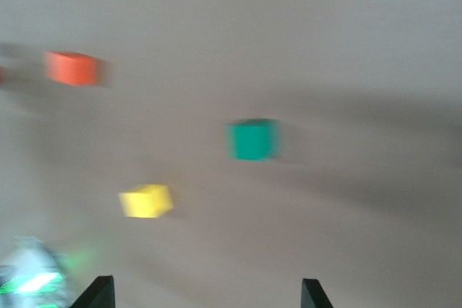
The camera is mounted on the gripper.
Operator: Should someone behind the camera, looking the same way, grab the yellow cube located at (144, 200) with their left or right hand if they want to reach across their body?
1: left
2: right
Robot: 2
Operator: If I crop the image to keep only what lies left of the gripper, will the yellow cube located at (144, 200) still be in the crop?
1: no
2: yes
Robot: 2
